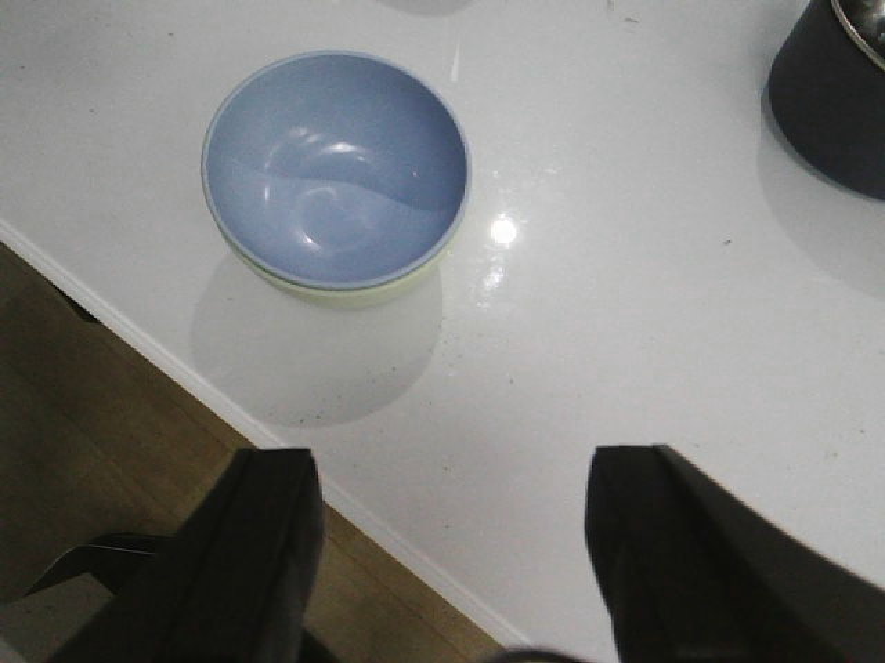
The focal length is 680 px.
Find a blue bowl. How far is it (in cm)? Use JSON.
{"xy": [336, 158], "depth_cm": 39.9}
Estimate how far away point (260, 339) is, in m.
0.38
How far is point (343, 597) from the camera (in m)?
1.13
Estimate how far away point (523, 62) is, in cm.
47.9
